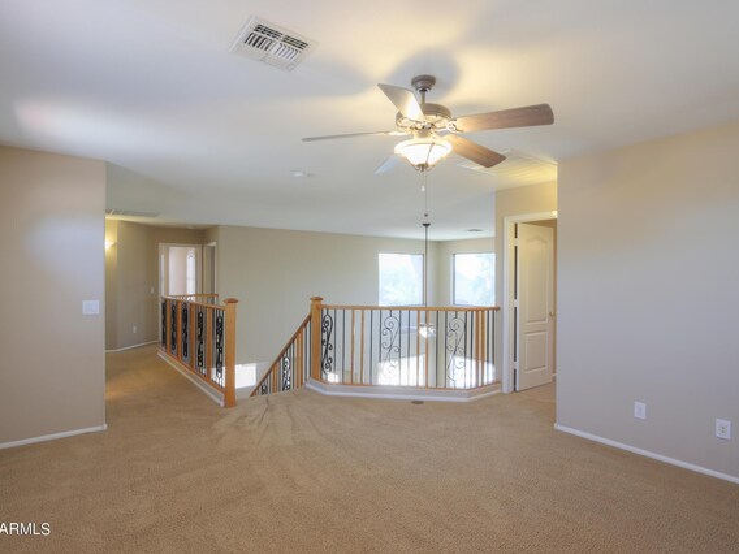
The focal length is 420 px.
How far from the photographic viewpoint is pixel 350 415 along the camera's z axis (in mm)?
4064

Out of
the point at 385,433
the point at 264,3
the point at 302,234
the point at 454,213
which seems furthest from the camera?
the point at 302,234

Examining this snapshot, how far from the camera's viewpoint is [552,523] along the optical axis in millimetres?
2301

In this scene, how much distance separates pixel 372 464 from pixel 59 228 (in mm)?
3136

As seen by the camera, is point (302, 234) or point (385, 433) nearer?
point (385, 433)

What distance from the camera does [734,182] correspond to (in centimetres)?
275

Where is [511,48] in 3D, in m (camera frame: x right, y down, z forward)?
(0.64, -1.03, 1.88)

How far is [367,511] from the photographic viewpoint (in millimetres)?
2410

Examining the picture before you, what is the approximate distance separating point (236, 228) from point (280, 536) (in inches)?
257

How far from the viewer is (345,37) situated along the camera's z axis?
5.88ft

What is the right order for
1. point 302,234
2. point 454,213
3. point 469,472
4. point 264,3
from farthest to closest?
point 302,234 > point 454,213 > point 469,472 > point 264,3

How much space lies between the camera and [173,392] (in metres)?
4.88

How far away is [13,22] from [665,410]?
4.37 metres

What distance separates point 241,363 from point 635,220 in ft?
22.4

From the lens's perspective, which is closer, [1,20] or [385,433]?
[1,20]

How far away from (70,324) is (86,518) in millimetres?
1756

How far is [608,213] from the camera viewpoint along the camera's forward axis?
3381 mm

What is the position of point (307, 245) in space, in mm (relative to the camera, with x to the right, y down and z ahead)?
(-1300, -669, 8810)

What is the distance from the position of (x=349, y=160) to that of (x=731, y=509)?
352 centimetres

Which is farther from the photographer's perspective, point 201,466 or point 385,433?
point 385,433

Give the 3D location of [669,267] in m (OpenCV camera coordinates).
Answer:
(2.20, -0.07, 3.04)

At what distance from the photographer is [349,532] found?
7.29ft

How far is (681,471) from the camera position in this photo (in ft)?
9.59
